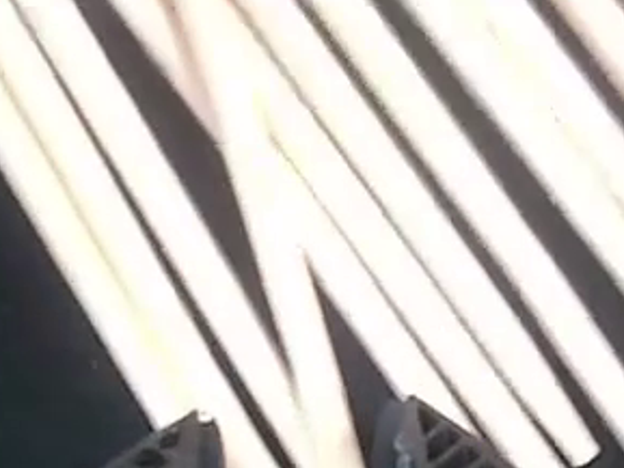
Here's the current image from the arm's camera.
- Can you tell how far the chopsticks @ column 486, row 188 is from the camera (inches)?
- It's 5.1 in away.
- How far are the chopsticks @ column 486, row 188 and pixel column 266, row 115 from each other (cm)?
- Best guess: 3.1 cm.
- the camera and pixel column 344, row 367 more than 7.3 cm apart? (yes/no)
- yes
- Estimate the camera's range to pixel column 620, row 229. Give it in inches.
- Pixel column 620, row 229 sits about 5.3 in away.
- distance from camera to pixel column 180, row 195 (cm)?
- The depth is 12.6 cm.
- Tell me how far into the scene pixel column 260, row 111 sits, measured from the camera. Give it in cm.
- Roughly 12.5 cm.
